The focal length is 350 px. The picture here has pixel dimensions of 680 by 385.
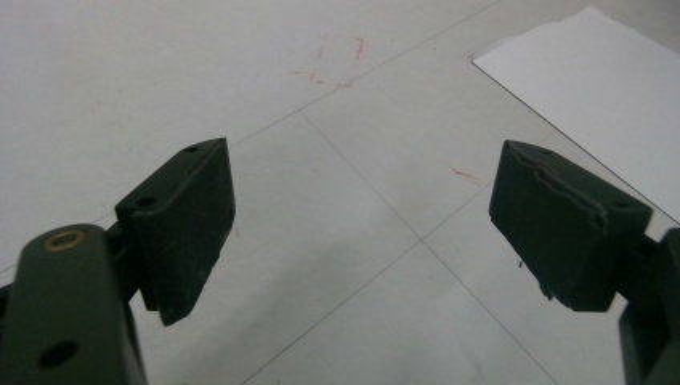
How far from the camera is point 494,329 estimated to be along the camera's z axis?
13.4 cm

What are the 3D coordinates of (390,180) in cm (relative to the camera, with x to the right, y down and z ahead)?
(2.4, -0.6, 16.5)

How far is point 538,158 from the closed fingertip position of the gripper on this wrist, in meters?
0.05

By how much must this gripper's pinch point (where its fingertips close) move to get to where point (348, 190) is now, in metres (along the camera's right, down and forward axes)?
(-0.001, 0.003, 0.054)

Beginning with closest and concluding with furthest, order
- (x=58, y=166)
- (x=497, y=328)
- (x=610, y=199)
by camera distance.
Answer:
1. (x=610, y=199)
2. (x=497, y=328)
3. (x=58, y=166)

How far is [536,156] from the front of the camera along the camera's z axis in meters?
0.09

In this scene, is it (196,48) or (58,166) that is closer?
(58,166)

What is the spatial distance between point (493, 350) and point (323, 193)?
0.306ft

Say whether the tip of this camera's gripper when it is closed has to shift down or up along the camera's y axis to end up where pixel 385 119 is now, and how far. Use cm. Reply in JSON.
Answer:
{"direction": "up", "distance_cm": 3.4}

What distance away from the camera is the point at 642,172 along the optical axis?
16.9 cm

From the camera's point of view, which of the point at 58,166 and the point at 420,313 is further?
the point at 58,166

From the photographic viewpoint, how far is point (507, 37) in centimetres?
21.7

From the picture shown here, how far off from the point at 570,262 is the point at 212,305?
4.73 inches

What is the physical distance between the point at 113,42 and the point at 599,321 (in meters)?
0.29

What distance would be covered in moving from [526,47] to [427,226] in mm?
142

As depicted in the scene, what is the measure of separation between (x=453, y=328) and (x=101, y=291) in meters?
0.12

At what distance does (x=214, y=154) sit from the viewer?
9.1 cm

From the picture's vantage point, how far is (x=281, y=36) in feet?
0.70

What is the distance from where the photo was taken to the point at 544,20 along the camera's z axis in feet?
0.74

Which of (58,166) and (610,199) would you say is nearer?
(610,199)

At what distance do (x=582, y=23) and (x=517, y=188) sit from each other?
0.679 feet

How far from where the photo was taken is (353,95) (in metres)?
0.19

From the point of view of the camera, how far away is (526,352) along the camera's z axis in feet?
0.43

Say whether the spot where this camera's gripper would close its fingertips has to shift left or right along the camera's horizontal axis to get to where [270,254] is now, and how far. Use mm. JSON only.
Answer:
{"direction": "left", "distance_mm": 34}

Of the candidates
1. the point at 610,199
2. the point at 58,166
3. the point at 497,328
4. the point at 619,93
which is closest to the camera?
the point at 610,199

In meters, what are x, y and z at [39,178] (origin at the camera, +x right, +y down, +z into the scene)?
(-0.139, -0.006, 0.160)

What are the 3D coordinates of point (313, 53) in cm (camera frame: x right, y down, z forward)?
(-1.6, -8.3, 20.6)
